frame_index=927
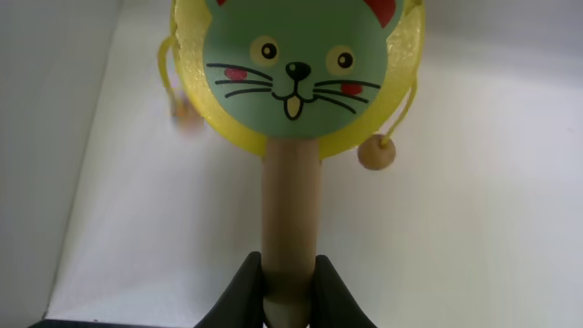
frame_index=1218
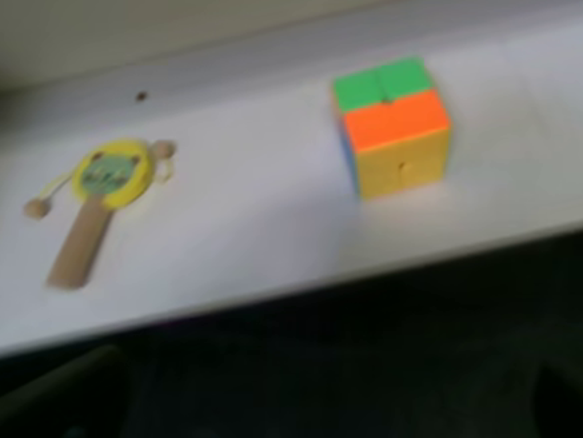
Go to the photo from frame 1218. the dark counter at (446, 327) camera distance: 298mm
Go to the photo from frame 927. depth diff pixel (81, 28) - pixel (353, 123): 54mm
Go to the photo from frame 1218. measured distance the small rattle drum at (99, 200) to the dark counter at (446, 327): 244mm
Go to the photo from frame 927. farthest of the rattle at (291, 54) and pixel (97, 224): pixel (97, 224)
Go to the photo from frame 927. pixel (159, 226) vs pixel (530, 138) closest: pixel (159, 226)
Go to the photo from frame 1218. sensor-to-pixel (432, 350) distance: 294mm
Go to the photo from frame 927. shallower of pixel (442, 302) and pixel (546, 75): pixel (442, 302)
